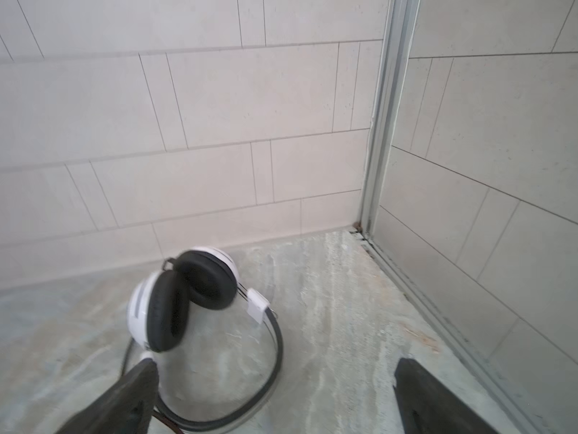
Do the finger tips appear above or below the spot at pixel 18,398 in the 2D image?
The finger tips appear above the spot at pixel 18,398 in the 2D image.
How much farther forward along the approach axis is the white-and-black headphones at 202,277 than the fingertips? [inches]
Still 9.3 inches.
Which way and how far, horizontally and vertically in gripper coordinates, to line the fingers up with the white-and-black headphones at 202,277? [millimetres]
The gripper should go 105 millimetres to the left and 131 millimetres down.
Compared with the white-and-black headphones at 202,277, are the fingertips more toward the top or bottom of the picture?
The fingertips are nearer the bottom of the picture than the white-and-black headphones at 202,277.
